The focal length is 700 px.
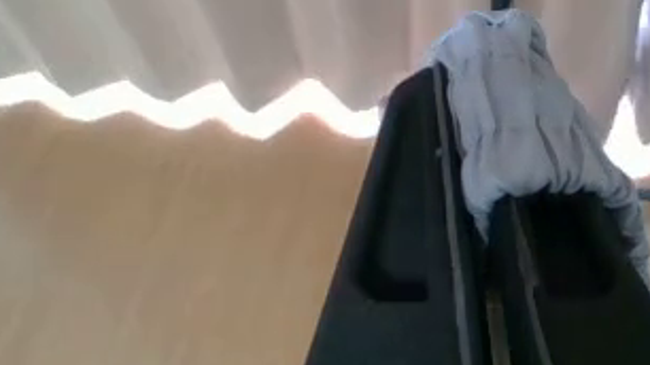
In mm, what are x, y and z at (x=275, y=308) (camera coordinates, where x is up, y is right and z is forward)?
(-184, -71, 1047)

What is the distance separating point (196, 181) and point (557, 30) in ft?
2.130

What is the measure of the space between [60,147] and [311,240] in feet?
1.738

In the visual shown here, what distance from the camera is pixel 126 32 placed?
3.770 feet

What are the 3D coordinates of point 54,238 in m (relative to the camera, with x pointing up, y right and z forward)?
(-0.089, -0.444, 1.202)

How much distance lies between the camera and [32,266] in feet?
3.863

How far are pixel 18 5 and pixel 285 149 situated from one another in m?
0.501

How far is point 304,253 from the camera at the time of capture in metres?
1.083

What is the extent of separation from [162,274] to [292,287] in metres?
0.212

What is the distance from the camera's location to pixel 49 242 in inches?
47.17

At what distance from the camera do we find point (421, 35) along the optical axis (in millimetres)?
998

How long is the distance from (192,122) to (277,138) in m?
0.172

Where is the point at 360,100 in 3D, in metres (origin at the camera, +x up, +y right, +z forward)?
(0.135, 0.057, 1.112)

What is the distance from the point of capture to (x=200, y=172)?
1212mm

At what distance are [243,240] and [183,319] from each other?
14.7 cm

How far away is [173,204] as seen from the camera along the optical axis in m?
1.189

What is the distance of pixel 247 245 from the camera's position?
1117mm

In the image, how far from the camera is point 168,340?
3.461 ft
